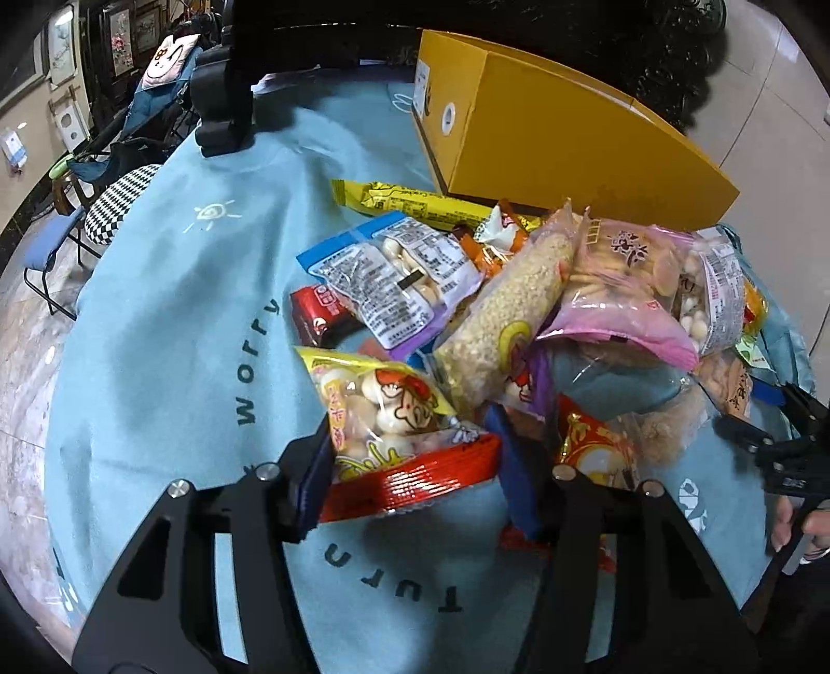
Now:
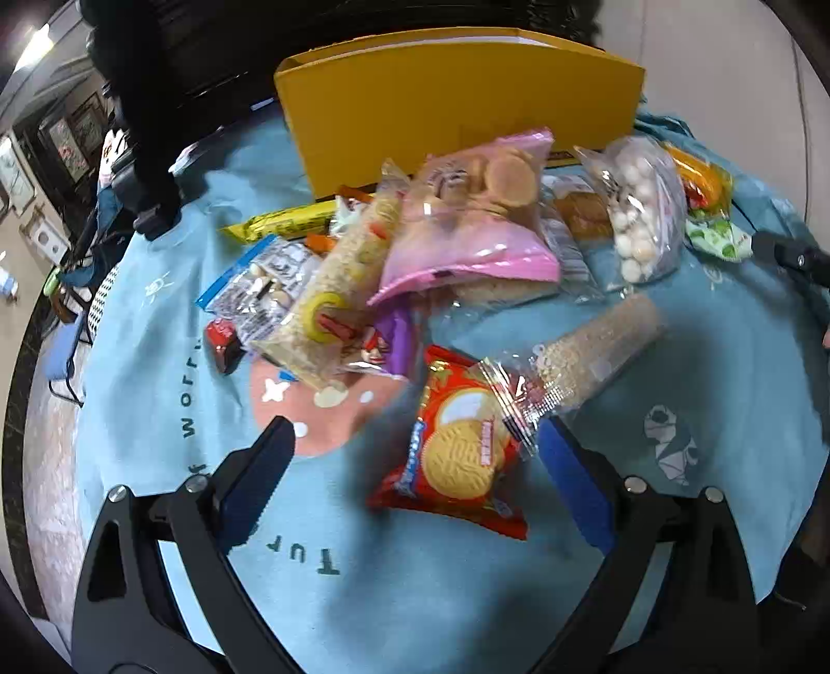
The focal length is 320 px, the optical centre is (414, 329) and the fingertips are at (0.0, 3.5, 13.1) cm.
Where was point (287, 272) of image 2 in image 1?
[436, 268]
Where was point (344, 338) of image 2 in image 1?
[512, 369]
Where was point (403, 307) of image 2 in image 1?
[545, 346]
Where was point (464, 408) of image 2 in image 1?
[597, 461]
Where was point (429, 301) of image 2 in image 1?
[561, 347]
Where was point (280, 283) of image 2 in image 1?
[430, 278]
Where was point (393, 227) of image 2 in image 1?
[570, 273]
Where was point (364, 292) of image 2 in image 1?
[538, 328]
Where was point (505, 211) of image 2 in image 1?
[654, 295]
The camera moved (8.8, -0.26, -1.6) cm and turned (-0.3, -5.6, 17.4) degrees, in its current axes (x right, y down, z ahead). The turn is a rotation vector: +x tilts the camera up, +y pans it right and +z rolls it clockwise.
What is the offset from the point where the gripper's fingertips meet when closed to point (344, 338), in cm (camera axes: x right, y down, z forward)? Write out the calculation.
In image 1: (512, 369)
Lens distortion: small
Corrected for the turn = (512, 369) rotated by (0.3, 5.6, -17.4) degrees = (555, 332)
Shift in x = 555 - 344 = 211 px
Pixels from centre = 555 - 414 = 141 px
Depth = (focal length · move right - pixels from centre · move ahead) / shift = (320 · 8.8 - 141 · (-1.6)) / 211 = (2816 - (-225.6)) / 211 = 3041.6 / 211 = 14.4 cm
Right of the camera = (x - centre x) · depth / focal length = (344 - 414) · 14.4 / 320 = -3.1 cm
Down from the camera = (y - centre y) · depth / focal length = (338 - 329) · 14.4 / 320 = 0.4 cm
From the fingertips = (right, down, depth) - fingertips = (-3.1, 0.4, 14.4) - (0.0, 3.5, 13.1) = (-3.1, -3.1, 1.3) cm
Between the fingers? no
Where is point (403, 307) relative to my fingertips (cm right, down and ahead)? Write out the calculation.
In image 1: (545, 346)
Lens distortion: small
Corrected for the turn = (545, 346) rotated by (0.3, 5.6, -17.4) degrees = (581, 298)
Shift in x = 581 - 403 = 178 px
Pixels from centre = 581 - 414 = 167 px
Depth = (focal length · move right - pixels from centre · move ahead) / shift = (320 · 8.8 - 167 · (-1.6)) / 178 = (2816 - (-267.2)) / 178 = 3083.2 / 178 = 17.3 cm
Right of the camera = (x - centre x) · depth / focal length = (403 - 414) · 17.3 / 320 = -0.6 cm
Down from the camera = (y - centre y) · depth / focal length = (307 - 329) · 17.3 / 320 = -1.2 cm
From the fingertips = (right, down, depth) - fingertips = (-0.6, -1.2, 17.3) - (0.0, 3.5, 13.1) = (-0.6, -4.7, 4.2) cm
Between the fingers? no
